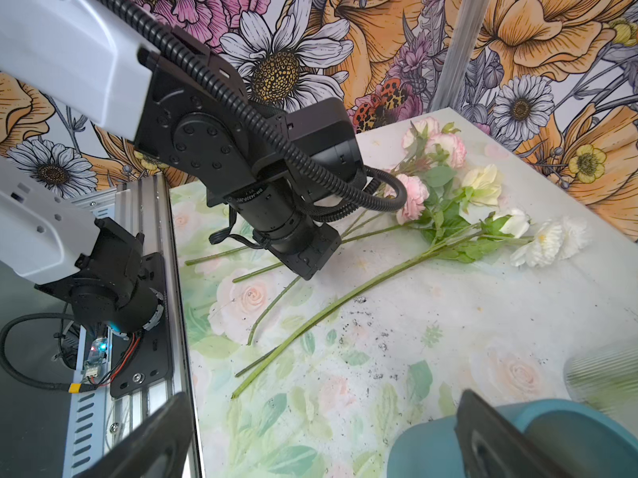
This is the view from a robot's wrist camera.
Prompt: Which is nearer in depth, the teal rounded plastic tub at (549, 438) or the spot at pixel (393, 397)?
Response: the teal rounded plastic tub at (549, 438)

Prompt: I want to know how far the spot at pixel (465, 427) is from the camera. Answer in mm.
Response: 82 mm

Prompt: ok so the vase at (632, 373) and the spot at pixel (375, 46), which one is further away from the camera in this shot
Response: the spot at pixel (375, 46)

